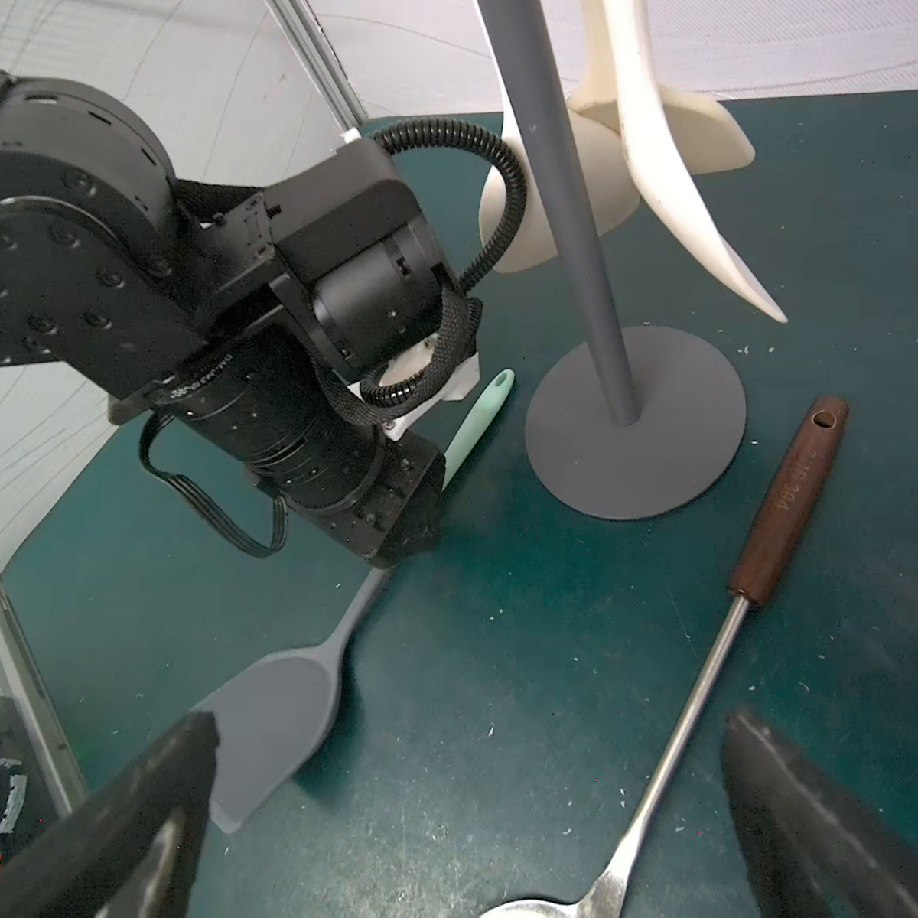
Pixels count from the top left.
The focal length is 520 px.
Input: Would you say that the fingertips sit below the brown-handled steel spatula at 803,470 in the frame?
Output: Yes
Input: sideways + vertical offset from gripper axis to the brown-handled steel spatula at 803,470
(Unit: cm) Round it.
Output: Right: 18 cm / down: 4 cm
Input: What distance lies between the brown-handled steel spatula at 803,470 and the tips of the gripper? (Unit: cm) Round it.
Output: About 25 cm
